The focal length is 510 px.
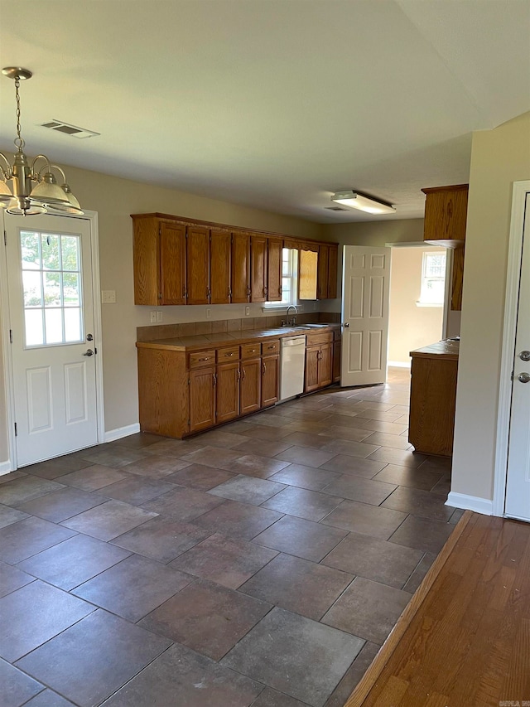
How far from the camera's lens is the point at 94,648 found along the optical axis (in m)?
2.09

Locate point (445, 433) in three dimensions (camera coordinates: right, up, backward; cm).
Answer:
(160, -71, -450)

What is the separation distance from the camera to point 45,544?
9.61 feet

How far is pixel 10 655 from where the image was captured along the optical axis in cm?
204

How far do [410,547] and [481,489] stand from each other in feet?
2.59

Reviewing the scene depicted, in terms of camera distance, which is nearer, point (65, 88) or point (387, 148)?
point (65, 88)

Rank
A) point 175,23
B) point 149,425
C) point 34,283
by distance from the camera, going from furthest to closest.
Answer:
point 149,425
point 34,283
point 175,23

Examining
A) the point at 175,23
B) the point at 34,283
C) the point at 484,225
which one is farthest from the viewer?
the point at 34,283

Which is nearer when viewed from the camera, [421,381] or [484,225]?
[484,225]

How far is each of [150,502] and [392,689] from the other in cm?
206

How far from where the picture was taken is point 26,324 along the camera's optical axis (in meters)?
4.08

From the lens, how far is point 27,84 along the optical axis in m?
2.50

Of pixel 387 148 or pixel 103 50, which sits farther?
pixel 387 148

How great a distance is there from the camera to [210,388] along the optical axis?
5145 millimetres

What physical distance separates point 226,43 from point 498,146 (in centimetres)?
190

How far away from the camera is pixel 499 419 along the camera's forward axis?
3268 mm

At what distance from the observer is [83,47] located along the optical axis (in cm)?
213

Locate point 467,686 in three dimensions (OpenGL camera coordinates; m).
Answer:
(0.76, -1.25, -1.91)

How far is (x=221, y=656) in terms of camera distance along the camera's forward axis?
2057mm

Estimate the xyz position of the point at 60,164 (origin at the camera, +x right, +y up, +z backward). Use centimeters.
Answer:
(-168, 155, -417)

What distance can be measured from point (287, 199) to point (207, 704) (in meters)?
5.12

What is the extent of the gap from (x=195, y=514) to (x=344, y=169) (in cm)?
303

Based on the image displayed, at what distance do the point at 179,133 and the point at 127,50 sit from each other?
119cm
